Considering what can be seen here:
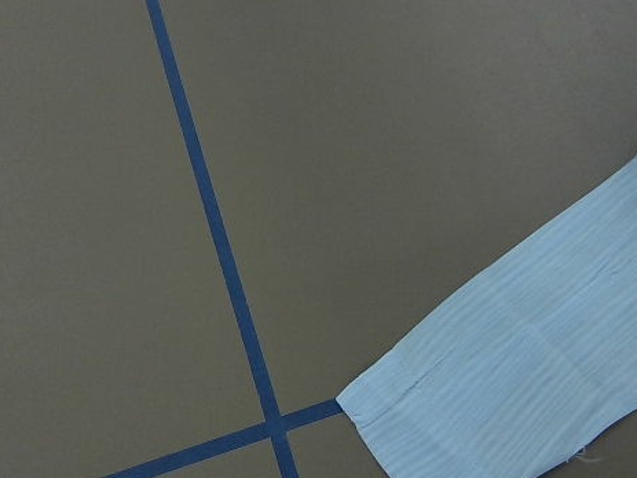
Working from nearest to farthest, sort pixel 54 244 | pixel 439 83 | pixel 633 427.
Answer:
pixel 633 427 → pixel 54 244 → pixel 439 83

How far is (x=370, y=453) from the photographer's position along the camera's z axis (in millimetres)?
395

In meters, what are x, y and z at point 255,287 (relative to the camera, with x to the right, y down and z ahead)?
(-0.043, 0.033, 0.435)

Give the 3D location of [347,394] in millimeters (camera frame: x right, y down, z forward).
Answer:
(18, 99, 406)

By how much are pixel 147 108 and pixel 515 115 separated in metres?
0.274

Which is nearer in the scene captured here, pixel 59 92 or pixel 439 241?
pixel 439 241

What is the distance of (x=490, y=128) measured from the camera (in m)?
0.467

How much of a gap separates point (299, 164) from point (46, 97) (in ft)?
0.673

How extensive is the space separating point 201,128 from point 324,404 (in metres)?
0.220

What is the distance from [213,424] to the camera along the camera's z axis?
0.405 m

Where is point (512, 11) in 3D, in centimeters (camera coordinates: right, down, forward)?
(15.2, -17.8, 50.2)

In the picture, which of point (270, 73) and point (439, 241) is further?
point (270, 73)

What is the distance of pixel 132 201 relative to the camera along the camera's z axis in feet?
1.511

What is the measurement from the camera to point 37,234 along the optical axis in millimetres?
455

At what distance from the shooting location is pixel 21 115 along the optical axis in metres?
0.490

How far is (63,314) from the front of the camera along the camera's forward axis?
17.09 inches

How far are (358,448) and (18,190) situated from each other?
302mm

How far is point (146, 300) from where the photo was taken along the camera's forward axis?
43.5 centimetres

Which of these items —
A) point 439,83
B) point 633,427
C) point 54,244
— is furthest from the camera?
point 439,83

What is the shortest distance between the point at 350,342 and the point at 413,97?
0.191 m

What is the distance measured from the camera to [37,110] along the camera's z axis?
49.0 cm

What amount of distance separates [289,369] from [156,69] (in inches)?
10.04
